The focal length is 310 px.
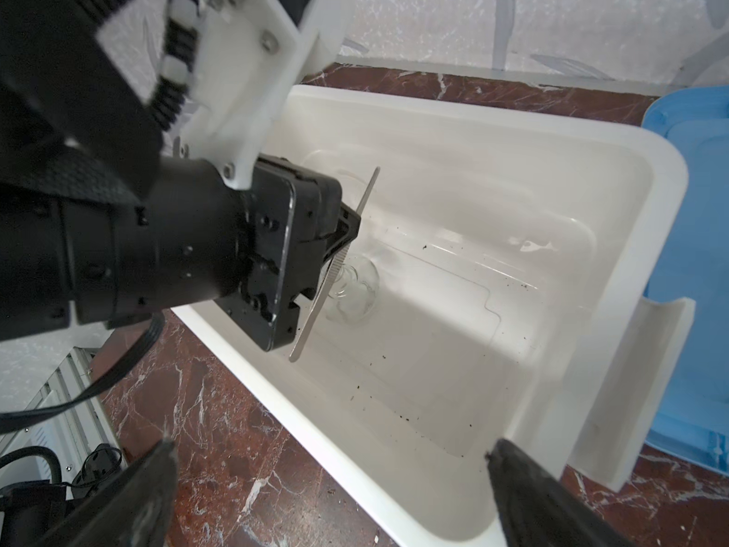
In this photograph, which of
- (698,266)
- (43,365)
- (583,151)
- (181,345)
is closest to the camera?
(583,151)

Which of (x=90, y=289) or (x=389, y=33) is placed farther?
(x=389, y=33)

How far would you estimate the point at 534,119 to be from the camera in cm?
21.4

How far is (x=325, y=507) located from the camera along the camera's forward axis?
31.3 cm

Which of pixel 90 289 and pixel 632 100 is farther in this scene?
pixel 632 100

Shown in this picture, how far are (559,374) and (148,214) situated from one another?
7.37 inches

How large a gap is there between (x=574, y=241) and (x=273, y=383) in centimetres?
24.4

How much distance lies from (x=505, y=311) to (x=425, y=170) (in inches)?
6.18

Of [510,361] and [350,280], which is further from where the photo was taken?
[350,280]

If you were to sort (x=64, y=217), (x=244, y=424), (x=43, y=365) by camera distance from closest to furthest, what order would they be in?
(x=64, y=217) < (x=244, y=424) < (x=43, y=365)

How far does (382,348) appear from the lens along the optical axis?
1.169ft

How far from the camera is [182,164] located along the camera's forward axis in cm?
11.0

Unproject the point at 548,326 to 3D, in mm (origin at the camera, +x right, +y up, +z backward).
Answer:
(170, -47, -317)

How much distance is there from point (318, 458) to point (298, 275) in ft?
0.356

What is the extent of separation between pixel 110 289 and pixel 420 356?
29.8cm

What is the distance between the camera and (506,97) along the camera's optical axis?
449 mm

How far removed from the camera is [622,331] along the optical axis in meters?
0.154

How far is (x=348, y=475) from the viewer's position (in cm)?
16.2

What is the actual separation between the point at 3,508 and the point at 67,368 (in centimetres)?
33.5

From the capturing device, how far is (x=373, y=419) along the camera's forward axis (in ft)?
1.079

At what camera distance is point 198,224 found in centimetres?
10.5

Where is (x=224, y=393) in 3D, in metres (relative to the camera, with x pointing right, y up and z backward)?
(-0.187, -0.150, -0.396)

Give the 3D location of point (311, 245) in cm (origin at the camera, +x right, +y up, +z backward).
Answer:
(-2.1, 1.0, -11.7)
